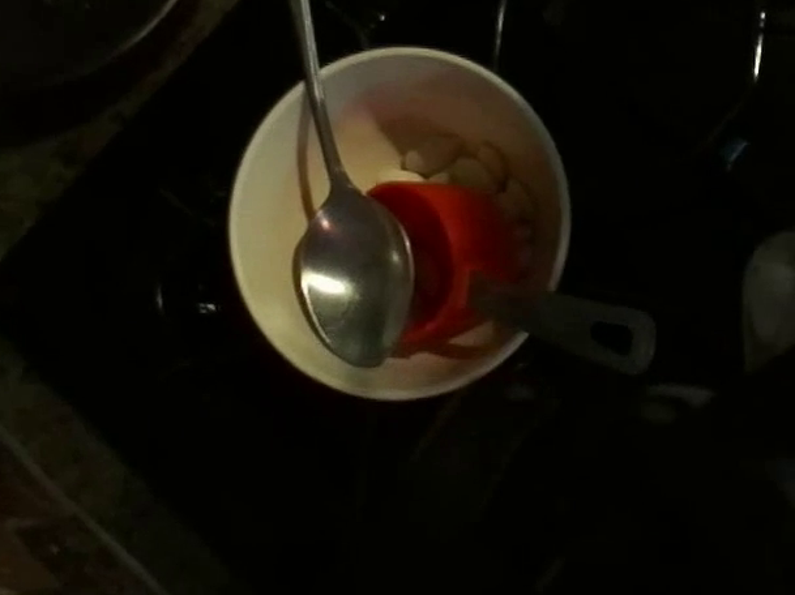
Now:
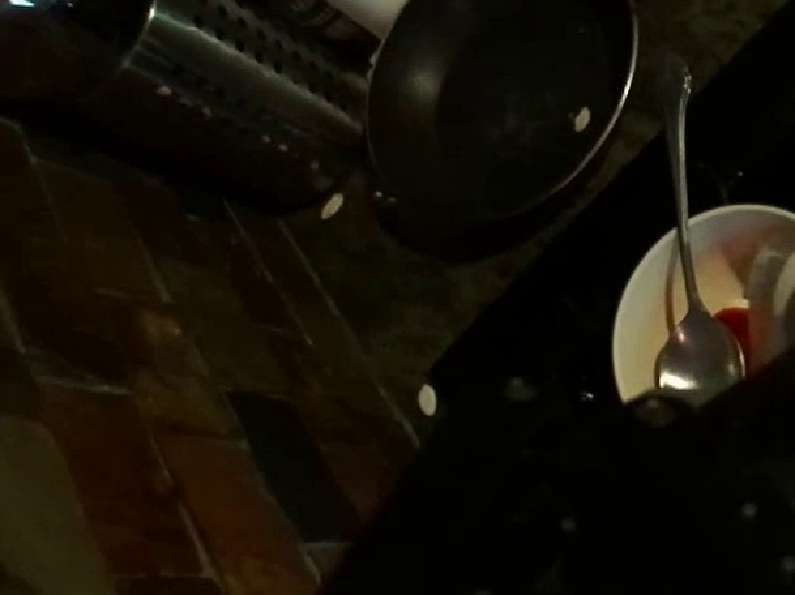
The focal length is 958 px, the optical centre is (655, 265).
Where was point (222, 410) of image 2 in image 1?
out of view
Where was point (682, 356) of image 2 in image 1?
[328, 249]
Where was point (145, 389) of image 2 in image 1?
out of view
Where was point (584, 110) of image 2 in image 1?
out of view
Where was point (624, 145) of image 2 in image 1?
out of view
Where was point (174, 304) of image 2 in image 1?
out of view
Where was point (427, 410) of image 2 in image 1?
out of view
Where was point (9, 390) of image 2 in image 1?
out of view
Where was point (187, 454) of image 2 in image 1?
out of view
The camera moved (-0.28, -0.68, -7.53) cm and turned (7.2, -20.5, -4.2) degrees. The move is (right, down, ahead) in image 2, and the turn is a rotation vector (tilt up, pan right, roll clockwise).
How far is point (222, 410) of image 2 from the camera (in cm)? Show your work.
Match in image 1: out of view, so can't triangulate
Depth by eye ≈ 47.5 cm
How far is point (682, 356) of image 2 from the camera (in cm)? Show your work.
Match in image 1: (328, 249)
Lens distortion: small
With the camera's turn undone = (328, 249) rotated by (-7.2, 20.5, 4.2) degrees = (680, 358)
Parallax in x = 680 - 682 = -2 px, too small to triangulate
Depth by eye ≈ 40.7 cm
